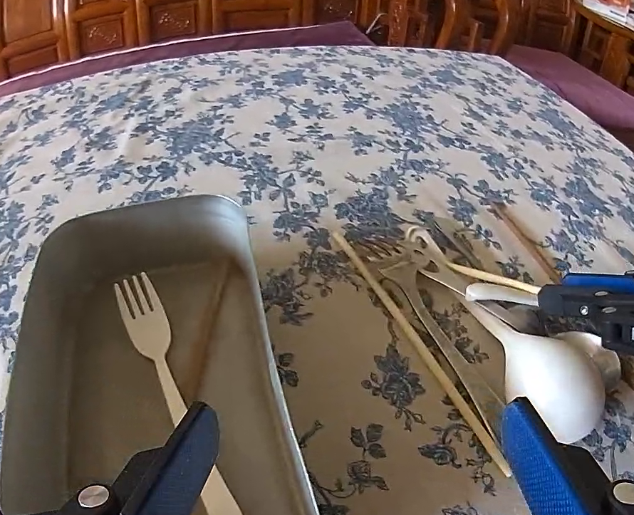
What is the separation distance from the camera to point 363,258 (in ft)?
0.959

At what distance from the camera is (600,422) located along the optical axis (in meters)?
0.199

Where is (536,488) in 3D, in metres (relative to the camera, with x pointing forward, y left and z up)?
(0.081, -0.050, -0.053)

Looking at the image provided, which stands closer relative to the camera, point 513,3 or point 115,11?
point 513,3

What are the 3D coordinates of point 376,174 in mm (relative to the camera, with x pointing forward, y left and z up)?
(371, -50, 72)

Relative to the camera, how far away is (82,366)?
0.220m

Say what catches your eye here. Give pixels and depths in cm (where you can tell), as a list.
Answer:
- cream plastic fork [157, 353]: 22.4 cm
- grey metal tray [278, 398]
- white ceramic spoon [548, 384]: 19.2 cm

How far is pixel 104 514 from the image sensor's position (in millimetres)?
66

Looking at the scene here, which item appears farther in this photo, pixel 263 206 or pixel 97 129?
pixel 97 129

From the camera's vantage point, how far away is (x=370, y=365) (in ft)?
0.756

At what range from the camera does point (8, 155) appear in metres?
0.406

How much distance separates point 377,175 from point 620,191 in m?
0.278

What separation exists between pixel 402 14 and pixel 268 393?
1026 mm

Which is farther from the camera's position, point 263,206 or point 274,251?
point 263,206

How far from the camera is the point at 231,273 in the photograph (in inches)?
10.68

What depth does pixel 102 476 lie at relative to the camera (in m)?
0.176

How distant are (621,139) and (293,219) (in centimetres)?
108.0

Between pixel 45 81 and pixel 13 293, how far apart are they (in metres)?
0.979
